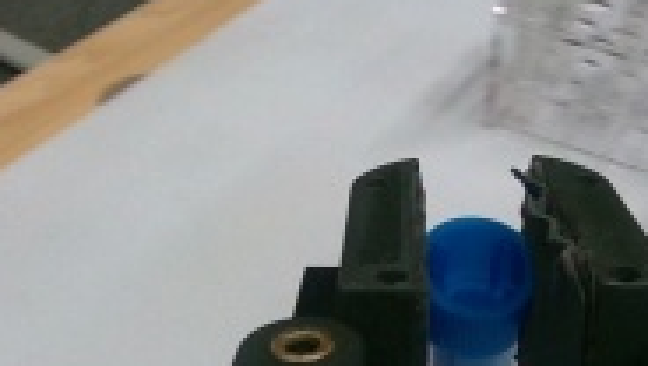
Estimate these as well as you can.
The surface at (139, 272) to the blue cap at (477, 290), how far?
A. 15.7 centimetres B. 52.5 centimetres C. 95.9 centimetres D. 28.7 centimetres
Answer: D
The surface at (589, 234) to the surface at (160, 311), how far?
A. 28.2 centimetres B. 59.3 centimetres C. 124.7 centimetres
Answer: A
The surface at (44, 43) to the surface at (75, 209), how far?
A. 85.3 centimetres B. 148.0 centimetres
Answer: B
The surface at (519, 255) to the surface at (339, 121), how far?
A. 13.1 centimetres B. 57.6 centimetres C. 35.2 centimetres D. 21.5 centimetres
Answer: C
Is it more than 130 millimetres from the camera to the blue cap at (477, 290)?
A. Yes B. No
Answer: B
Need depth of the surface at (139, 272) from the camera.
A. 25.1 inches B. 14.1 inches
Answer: B
